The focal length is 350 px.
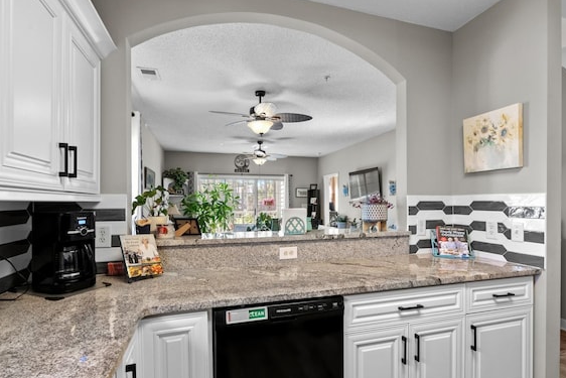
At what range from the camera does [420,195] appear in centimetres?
249

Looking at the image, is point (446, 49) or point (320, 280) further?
point (446, 49)

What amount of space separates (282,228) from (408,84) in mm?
1375

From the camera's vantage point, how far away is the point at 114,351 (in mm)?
973

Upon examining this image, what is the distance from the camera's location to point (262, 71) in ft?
11.1

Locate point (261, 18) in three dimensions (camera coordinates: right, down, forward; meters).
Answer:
(-0.14, -1.08, 2.21)

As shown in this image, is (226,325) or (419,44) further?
(419,44)

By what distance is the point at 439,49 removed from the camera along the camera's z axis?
261 centimetres

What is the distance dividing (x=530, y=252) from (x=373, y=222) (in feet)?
3.18

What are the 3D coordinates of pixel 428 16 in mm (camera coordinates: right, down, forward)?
(1020, -1204, 2428)

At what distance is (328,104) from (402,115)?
211cm

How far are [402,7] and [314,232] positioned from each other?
1.63 meters

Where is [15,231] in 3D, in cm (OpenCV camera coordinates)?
(-124, 20, 162)

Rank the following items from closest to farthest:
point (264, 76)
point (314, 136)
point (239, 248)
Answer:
point (239, 248)
point (264, 76)
point (314, 136)

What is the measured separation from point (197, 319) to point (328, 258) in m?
1.08

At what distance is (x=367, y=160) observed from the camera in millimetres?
7062

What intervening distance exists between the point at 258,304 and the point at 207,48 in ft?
7.41

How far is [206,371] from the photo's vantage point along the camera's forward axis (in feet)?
4.63

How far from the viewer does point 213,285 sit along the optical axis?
1623 millimetres

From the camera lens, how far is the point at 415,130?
2.49 metres

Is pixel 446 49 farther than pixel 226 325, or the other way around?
pixel 446 49

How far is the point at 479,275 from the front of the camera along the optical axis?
5.99 feet

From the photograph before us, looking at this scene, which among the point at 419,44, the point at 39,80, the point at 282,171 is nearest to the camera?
the point at 39,80
